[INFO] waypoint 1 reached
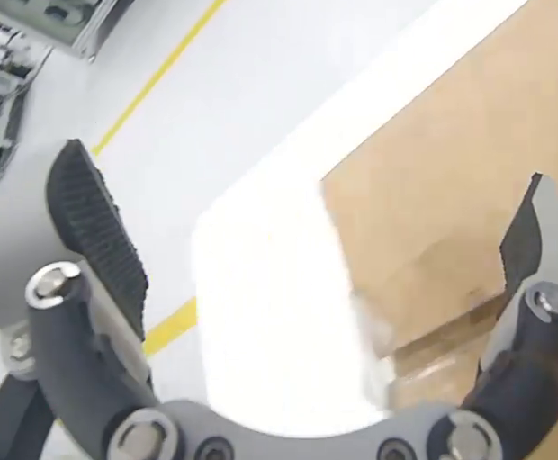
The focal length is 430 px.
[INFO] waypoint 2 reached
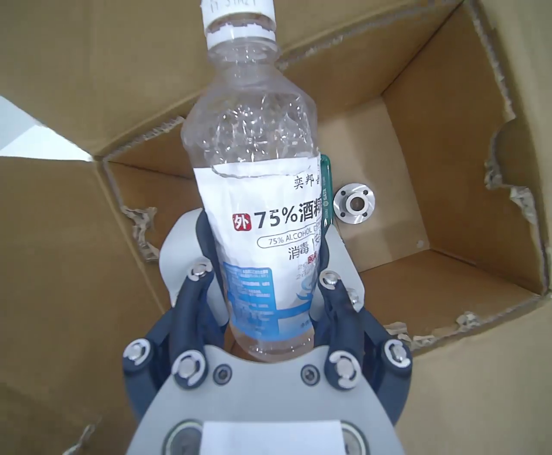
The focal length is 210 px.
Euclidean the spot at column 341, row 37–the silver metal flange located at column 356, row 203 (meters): 0.20
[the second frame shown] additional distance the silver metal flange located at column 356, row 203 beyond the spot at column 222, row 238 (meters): 0.18
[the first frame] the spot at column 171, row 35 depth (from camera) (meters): 2.34
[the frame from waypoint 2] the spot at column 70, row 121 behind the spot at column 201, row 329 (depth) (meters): 0.05
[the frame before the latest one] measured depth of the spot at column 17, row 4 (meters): 2.83
